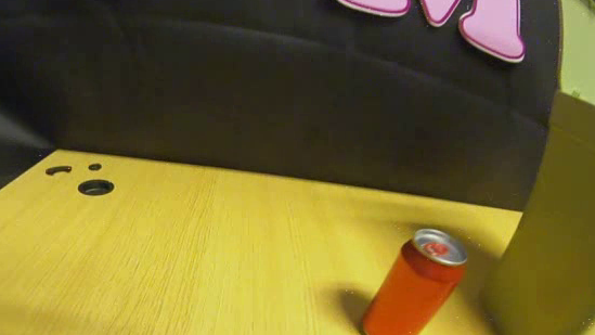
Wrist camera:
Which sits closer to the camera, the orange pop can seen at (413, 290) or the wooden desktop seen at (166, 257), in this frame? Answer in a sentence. Looking at the orange pop can seen at (413, 290) and the wooden desktop seen at (166, 257), what sits nearer the lens is the orange pop can.
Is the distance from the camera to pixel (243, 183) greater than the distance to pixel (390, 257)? Yep.
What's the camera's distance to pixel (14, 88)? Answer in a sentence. In camera coordinates, pixel (14, 88) has a depth of 40.7 cm.
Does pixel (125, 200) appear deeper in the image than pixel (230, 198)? Nope.
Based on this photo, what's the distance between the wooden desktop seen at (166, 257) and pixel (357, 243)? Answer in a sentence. The distance separating the wooden desktop seen at (166, 257) and pixel (357, 243) is roughly 25.3 cm.
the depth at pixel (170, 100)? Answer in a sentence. The distance from the camera to pixel (170, 100) is 48.5 cm.
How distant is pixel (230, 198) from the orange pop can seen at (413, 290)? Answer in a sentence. In the real scene, the orange pop can seen at (413, 290) and pixel (230, 198) are separated by 31.7 cm, point to point.
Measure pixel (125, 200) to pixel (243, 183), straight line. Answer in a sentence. The vector from pixel (125, 200) to pixel (243, 183) has a length of 19.8 cm.
